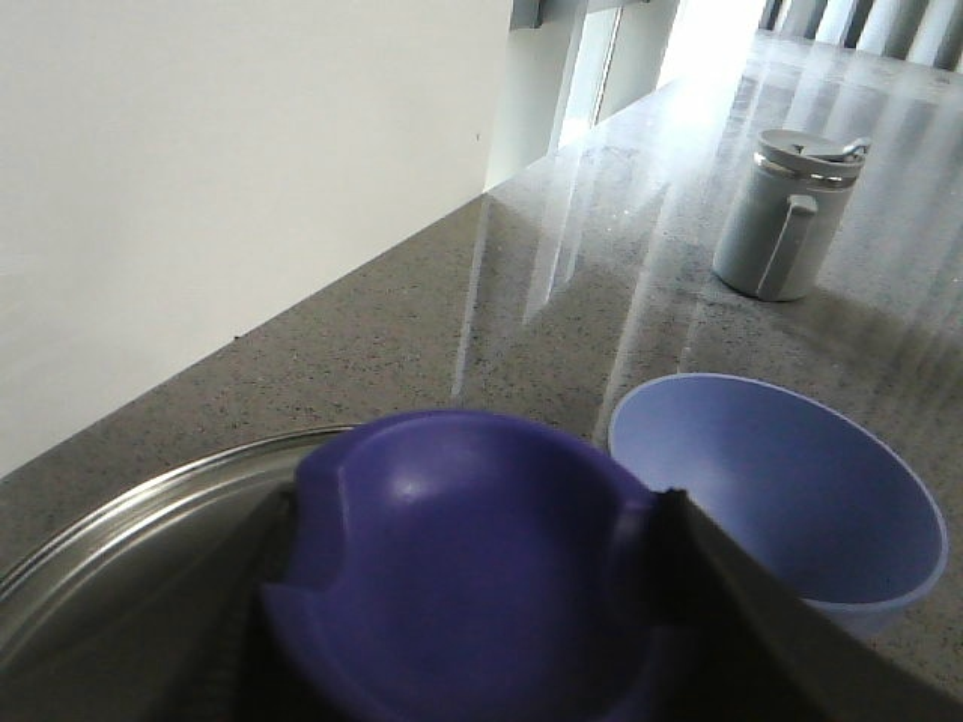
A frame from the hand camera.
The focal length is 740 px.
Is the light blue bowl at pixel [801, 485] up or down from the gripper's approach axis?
down
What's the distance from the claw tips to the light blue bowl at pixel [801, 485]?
approximately 13 inches
